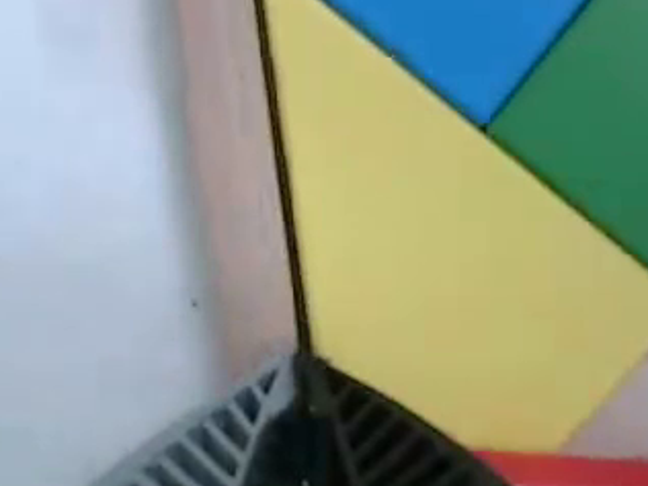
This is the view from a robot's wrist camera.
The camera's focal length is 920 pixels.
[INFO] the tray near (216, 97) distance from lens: 0.111 m.
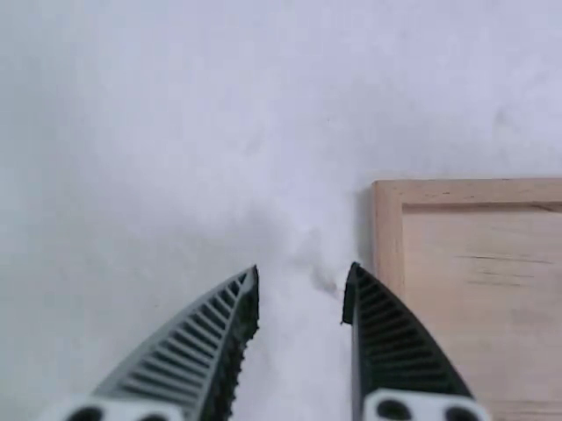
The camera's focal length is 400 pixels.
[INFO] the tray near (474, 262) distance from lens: 0.153 m.
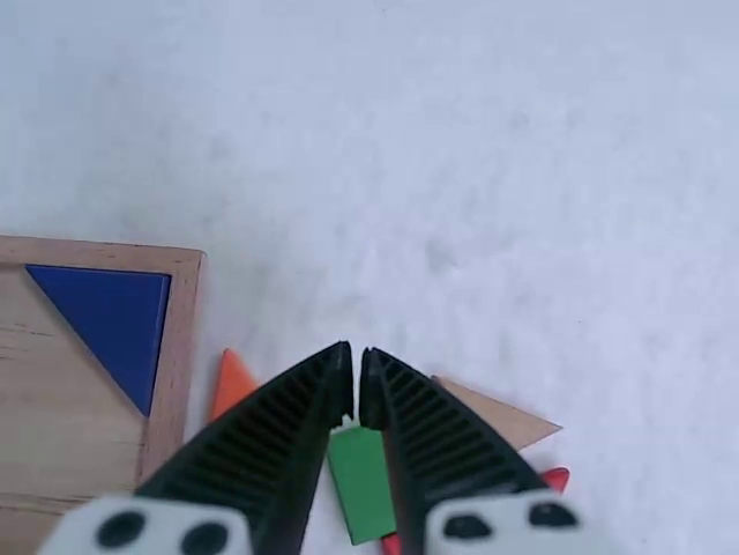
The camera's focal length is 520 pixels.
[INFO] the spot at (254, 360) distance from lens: 0.181 m.
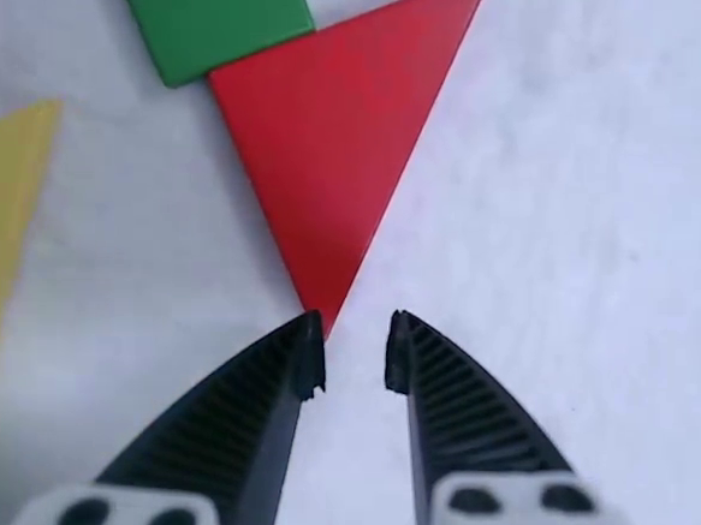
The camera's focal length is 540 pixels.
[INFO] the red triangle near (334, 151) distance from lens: 0.125 m.
